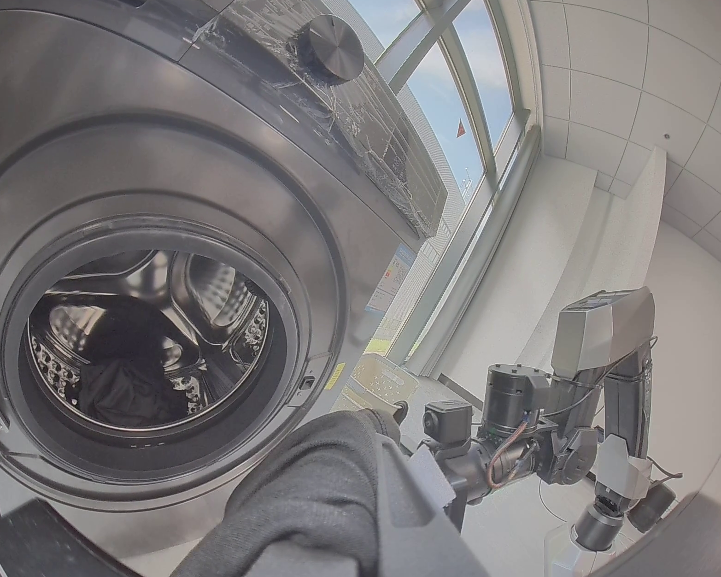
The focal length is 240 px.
| depth reading for point (305, 177) | 189 mm |
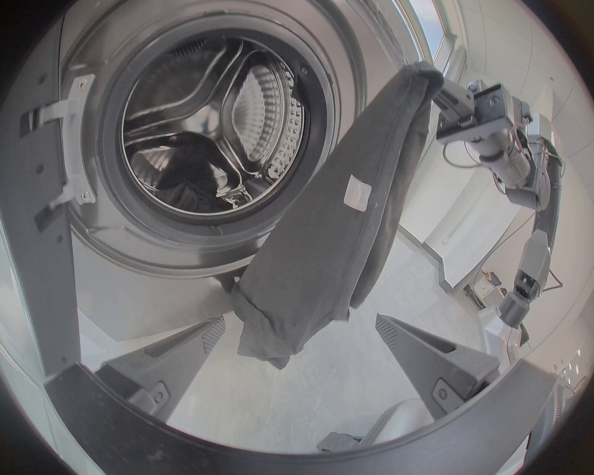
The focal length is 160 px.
| depth reading for point (164, 329) | 290 mm |
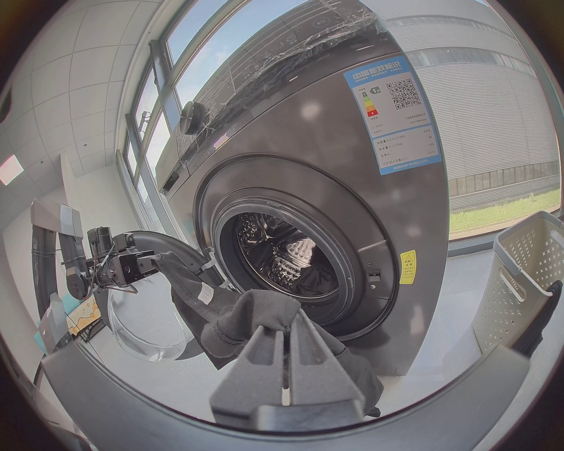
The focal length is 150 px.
| depth reading for point (223, 241) | 351 mm |
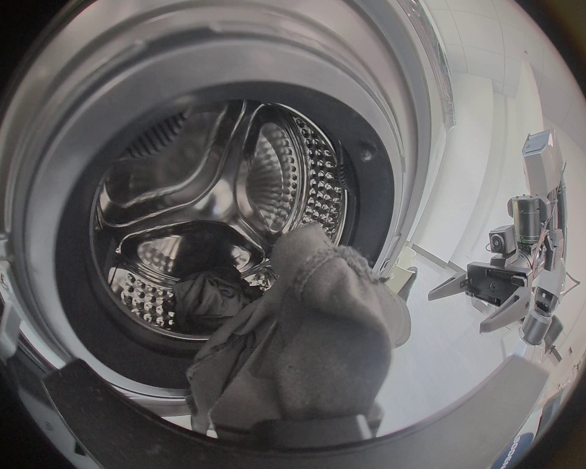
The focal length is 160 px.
| depth reading for point (419, 188) | 177 mm |
